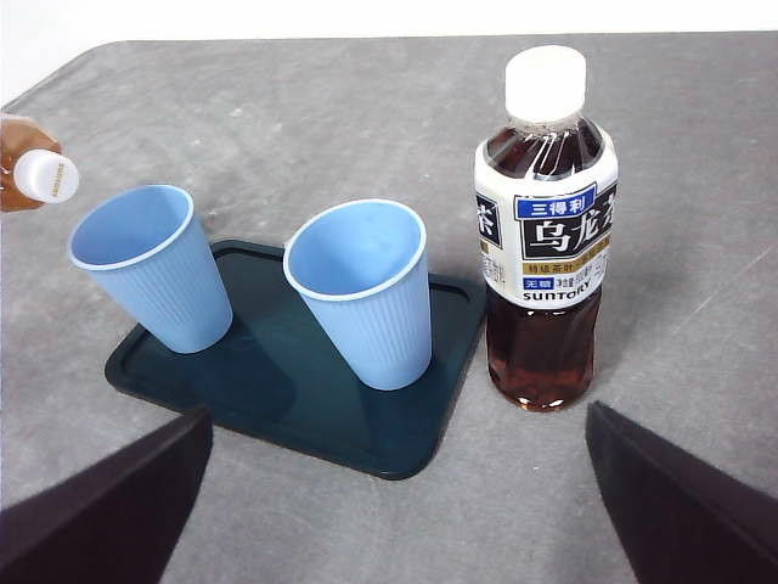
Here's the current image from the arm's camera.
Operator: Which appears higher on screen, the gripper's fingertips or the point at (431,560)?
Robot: The gripper's fingertips are higher in the shot.
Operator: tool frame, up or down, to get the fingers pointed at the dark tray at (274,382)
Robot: For pointing at the dark tray at (274,382), the required vertical shift in the gripper's own frame is down.
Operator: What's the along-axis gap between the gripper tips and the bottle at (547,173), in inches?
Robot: Approx. 4.5 in.
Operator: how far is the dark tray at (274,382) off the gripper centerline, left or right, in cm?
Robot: Roughly 8.7 cm to the left for the dark tray at (274,382).
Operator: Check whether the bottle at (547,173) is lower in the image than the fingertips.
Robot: No.
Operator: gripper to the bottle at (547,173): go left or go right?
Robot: It's right for the bottle at (547,173).
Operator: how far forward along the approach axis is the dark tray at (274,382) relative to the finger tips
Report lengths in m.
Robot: Approx. 0.230 m.
